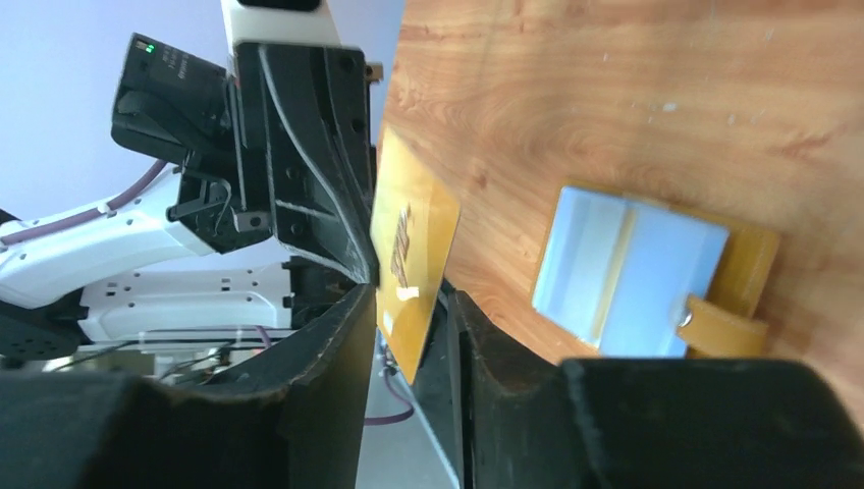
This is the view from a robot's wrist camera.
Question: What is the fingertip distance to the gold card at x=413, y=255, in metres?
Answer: 0.014 m

